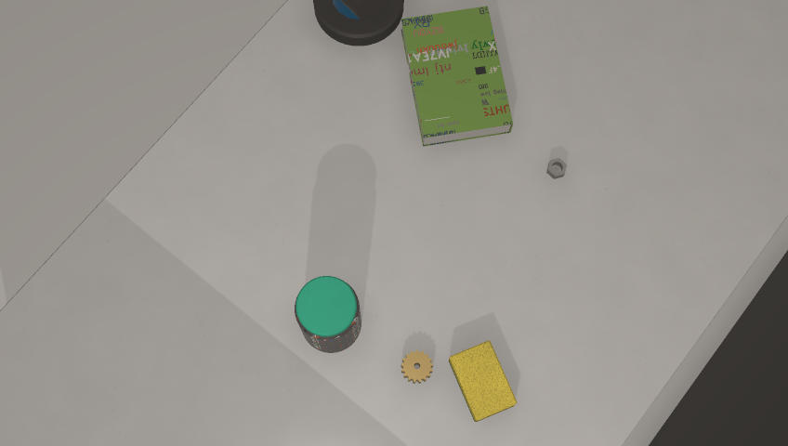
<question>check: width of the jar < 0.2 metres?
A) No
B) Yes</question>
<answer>B) Yes</answer>
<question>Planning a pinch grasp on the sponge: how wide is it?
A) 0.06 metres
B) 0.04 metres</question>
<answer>A) 0.06 metres</answer>
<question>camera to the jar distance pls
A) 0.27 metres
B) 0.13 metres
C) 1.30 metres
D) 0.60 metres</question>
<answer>C) 1.30 metres</answer>
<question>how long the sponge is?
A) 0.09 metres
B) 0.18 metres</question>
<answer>A) 0.09 metres</answer>
